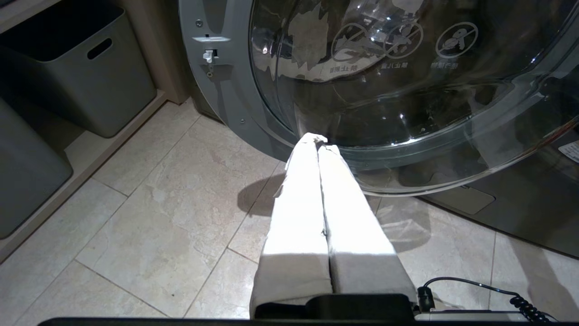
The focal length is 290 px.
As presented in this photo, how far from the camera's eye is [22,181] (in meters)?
0.736

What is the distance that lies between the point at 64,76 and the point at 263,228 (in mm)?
645

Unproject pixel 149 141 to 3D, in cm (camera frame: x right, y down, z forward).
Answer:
(-46.3, -7.3, 98.4)

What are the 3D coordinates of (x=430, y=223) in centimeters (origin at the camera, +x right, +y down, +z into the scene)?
(41.5, 17.5, 85.6)

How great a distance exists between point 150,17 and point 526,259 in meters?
1.225

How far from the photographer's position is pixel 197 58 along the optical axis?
0.339 metres

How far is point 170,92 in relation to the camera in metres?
1.003

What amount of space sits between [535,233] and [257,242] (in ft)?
2.469

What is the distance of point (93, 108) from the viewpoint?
2.796 ft

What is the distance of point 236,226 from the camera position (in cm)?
83.6

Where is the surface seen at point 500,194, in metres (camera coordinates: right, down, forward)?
(0.531, 0.077, 0.731)

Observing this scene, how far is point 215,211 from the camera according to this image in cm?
86.0

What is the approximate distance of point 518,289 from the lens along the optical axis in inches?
30.13

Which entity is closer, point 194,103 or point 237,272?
point 237,272

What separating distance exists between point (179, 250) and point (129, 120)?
474mm

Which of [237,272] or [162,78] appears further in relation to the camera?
[162,78]

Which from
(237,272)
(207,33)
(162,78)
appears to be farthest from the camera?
(162,78)

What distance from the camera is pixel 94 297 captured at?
29.03 inches

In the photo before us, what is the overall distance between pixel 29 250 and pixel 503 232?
4.373 feet

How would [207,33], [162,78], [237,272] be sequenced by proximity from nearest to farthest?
[207,33] < [237,272] < [162,78]

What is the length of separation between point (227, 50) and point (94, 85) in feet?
2.241

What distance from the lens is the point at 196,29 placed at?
12.53 inches

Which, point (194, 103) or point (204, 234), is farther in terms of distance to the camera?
point (194, 103)
